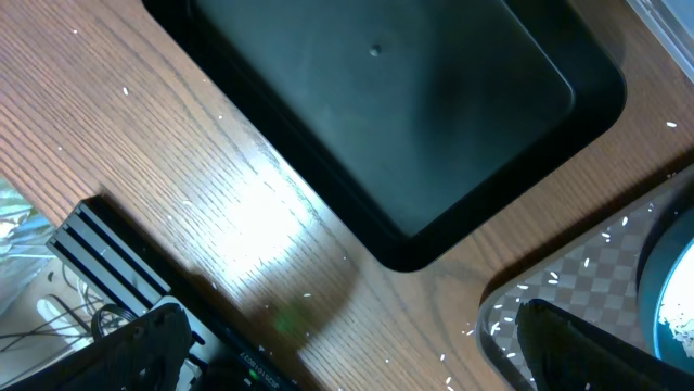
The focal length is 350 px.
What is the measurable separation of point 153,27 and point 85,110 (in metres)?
0.092

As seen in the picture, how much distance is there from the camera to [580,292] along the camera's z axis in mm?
272

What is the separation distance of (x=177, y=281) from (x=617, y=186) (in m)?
0.357

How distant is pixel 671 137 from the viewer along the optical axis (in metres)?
0.242

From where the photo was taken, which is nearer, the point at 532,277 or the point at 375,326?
the point at 532,277

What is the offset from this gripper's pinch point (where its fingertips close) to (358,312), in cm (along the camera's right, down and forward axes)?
(0.8, 6.6, 20.6)

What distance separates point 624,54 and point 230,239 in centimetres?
32.1

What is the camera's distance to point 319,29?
0.821 ft

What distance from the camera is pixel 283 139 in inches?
10.63

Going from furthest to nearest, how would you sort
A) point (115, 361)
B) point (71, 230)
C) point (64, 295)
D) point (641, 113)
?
point (64, 295)
point (71, 230)
point (641, 113)
point (115, 361)

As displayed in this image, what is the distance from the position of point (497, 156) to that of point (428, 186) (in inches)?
2.10

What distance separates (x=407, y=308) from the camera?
0.970 ft

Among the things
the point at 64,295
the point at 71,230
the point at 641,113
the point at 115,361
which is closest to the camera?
the point at 115,361

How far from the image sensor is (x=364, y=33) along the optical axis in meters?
0.247

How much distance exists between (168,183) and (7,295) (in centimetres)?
129.1

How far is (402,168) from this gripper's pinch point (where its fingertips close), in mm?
185

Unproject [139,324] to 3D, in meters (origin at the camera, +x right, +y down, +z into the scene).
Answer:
(-0.047, 0.028, 0.077)

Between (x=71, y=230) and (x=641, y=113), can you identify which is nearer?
(x=641, y=113)

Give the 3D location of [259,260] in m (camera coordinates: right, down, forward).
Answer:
(-0.077, 0.054, 0.300)

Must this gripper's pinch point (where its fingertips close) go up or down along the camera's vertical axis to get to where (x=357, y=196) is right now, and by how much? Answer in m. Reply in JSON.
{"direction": "up", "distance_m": 0.034}

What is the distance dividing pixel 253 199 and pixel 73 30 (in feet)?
0.625

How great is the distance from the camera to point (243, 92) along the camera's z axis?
26.6 centimetres

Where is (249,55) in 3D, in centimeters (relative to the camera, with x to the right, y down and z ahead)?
(-7.4, -10.4, 26.0)

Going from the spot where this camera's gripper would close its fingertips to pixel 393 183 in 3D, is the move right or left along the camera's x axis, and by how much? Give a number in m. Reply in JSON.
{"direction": "right", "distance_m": 0.034}

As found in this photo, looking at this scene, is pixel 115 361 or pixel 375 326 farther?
pixel 375 326

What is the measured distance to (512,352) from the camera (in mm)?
291

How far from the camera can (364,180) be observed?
27.3 cm
